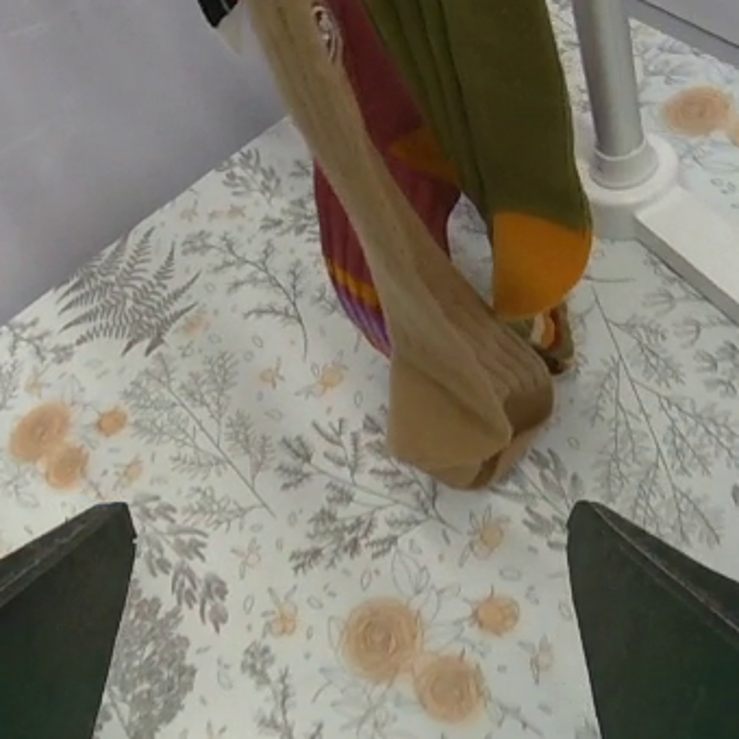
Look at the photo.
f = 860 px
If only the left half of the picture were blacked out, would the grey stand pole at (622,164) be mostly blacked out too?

no

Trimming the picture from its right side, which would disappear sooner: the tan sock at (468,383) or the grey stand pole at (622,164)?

the grey stand pole

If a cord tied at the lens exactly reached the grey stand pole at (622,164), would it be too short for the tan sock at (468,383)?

no

